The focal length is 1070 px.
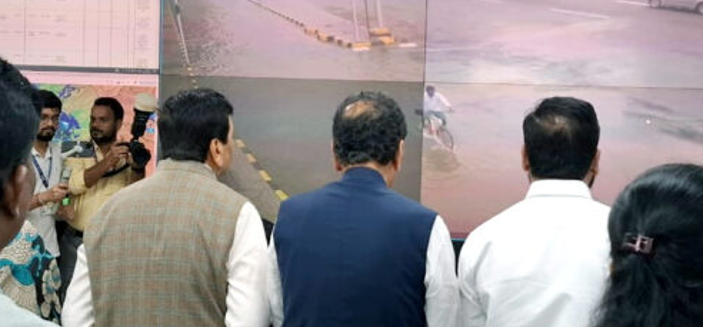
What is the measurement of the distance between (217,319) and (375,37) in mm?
2050

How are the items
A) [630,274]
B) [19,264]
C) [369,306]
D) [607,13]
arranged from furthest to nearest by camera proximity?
1. [607,13]
2. [19,264]
3. [369,306]
4. [630,274]

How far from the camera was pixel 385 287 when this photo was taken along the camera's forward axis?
99.2 inches

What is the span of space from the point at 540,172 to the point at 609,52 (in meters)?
1.88

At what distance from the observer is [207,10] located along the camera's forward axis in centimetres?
460

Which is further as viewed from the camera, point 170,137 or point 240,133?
point 240,133

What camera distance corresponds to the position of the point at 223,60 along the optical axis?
15.1ft

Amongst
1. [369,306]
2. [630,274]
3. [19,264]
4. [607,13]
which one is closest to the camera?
[630,274]

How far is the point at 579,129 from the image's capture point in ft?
8.37

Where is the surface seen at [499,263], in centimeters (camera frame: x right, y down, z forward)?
(34, 23, 247)

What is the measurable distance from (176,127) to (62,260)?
1868 millimetres

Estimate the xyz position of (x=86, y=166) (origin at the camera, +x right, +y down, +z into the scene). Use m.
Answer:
(-1.07, 0.01, 4.36)

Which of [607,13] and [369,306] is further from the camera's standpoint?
[607,13]

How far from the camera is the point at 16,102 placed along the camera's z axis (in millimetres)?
1043

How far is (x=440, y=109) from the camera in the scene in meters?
4.41

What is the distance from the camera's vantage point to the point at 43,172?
169 inches

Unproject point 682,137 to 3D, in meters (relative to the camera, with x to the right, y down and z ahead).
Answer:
(1.31, -0.10, 4.24)

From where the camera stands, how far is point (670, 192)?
122 cm

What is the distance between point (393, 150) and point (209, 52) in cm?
209

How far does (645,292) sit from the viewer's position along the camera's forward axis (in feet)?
3.93

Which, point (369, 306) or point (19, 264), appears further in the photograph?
point (19, 264)

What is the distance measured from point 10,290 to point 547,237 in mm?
1626

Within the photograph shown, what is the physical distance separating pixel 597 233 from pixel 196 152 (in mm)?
1030
